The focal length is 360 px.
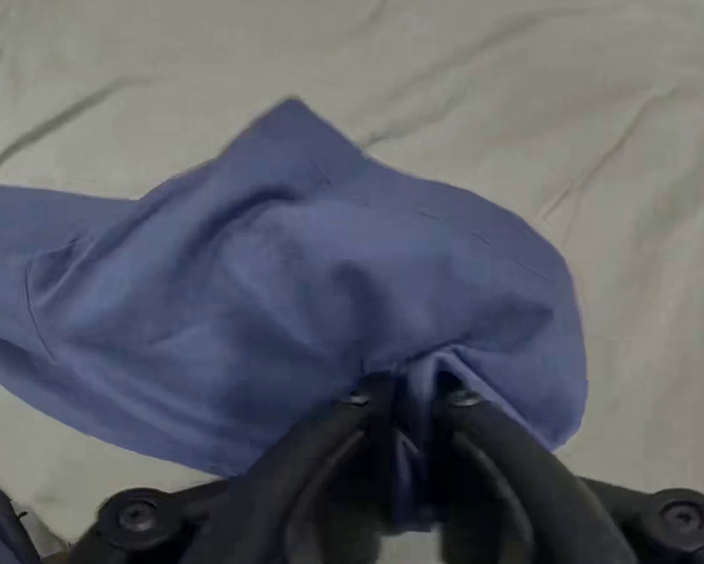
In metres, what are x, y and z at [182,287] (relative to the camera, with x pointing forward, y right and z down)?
(0.137, -0.069, 0.004)

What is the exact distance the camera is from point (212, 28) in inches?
7.35

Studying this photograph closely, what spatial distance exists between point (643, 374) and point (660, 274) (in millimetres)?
52

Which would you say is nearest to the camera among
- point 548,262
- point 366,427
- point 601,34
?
point 366,427

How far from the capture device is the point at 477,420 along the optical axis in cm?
7.6

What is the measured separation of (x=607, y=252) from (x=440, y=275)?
0.286ft

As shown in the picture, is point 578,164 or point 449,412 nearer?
point 449,412

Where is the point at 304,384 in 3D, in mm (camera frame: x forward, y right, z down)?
(125, -17, 37)

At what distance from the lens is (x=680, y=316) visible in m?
0.13

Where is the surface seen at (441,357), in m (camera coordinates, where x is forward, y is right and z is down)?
(0.111, 0.028, 0.025)

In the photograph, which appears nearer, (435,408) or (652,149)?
(435,408)

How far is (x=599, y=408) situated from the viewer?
0.404 feet

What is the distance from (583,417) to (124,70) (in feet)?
1.06

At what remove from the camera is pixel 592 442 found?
12.1 cm

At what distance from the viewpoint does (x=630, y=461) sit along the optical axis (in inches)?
4.55

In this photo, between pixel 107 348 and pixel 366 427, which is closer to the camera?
pixel 366 427

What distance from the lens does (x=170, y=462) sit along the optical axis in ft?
0.41

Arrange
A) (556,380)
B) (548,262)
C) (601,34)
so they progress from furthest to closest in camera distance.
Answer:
(601,34) → (548,262) → (556,380)

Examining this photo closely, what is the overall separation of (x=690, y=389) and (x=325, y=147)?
0.705 ft

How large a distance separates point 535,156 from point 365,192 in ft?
0.29

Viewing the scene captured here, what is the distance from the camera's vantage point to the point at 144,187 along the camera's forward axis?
158 millimetres

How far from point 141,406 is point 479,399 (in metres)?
0.12

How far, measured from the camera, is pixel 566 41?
0.549ft
